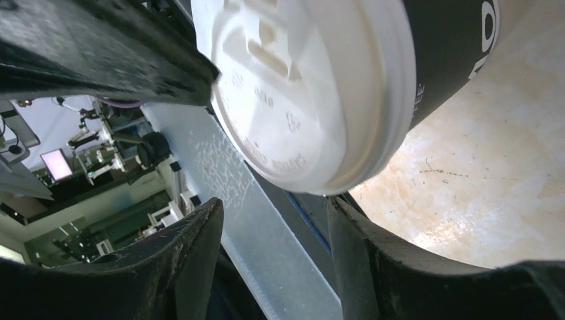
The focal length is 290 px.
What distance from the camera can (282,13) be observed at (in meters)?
0.075

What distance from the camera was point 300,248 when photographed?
1.332 ft

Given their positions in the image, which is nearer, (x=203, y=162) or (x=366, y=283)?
(x=366, y=283)

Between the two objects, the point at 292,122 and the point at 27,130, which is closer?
the point at 292,122

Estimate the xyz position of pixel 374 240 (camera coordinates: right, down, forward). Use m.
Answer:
(0.029, 0.024, 0.089)

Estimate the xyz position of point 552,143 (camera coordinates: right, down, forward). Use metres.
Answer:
(0.130, -0.009, 0.137)

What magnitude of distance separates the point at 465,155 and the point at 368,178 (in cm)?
11.9

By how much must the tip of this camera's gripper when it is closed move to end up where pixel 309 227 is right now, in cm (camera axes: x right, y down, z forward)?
(3.7, 6.0, 21.0)

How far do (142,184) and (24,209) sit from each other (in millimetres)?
1561

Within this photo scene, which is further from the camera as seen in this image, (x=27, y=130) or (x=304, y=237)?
(x=27, y=130)

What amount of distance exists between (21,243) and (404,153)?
18.362 ft

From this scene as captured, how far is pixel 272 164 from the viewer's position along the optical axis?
114mm

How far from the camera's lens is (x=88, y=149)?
3.024 meters

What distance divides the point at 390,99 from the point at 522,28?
0.355 ft

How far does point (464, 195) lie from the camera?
0.184m

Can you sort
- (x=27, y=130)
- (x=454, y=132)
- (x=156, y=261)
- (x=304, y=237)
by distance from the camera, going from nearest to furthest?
(x=156, y=261)
(x=454, y=132)
(x=304, y=237)
(x=27, y=130)

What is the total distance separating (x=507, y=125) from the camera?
0.149m

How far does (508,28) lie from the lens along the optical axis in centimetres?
13.2

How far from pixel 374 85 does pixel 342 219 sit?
0.063 meters

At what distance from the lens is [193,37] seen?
15.79 inches

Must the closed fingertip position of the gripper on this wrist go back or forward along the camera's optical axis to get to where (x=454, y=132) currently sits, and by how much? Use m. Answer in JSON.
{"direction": "forward", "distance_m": 0.023}

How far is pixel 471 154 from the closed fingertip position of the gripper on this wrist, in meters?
0.121

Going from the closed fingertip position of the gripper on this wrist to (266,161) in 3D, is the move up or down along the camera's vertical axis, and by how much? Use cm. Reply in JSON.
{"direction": "up", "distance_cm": 2.1}

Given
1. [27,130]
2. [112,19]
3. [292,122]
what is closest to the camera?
[112,19]

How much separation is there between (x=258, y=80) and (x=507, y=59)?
0.412 ft

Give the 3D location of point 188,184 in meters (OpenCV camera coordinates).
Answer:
(-0.273, 0.064, 0.830)

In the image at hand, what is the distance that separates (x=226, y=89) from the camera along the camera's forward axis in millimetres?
117
